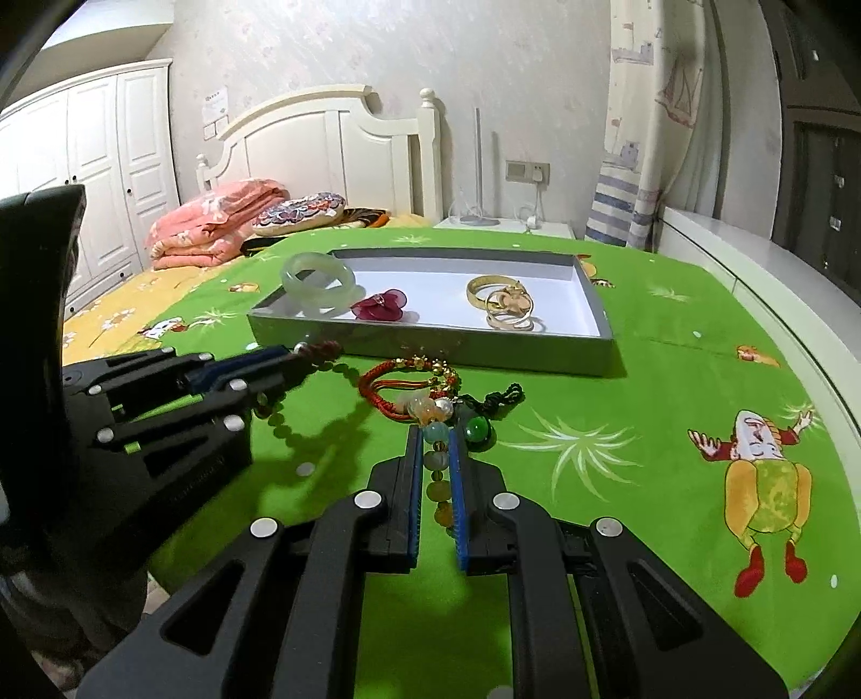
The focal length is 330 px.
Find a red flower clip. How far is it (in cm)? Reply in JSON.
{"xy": [381, 307], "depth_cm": 26.9}
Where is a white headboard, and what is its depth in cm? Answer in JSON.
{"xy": [318, 139], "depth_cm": 123.6}
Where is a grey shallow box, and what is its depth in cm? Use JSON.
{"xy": [444, 333], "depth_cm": 22.1}
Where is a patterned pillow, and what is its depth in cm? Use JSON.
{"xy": [315, 209], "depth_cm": 104.4}
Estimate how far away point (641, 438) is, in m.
0.167
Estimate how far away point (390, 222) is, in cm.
123.9
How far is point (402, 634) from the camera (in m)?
0.096
